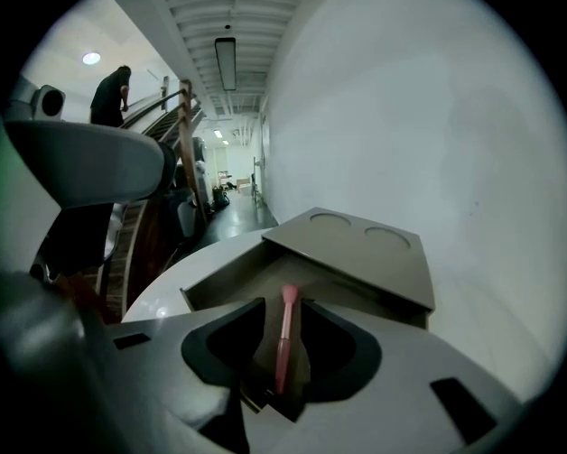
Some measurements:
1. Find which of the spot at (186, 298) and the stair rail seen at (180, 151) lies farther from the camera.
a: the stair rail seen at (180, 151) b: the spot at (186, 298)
a
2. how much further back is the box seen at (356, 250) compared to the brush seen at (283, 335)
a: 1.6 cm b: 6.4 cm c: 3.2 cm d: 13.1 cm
b
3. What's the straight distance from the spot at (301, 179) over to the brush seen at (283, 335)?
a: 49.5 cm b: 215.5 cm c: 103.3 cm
c
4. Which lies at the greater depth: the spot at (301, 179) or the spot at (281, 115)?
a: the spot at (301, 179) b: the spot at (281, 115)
b
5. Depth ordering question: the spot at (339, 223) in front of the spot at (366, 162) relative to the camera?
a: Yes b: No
a
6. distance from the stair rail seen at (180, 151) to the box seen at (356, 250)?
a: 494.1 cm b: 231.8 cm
b
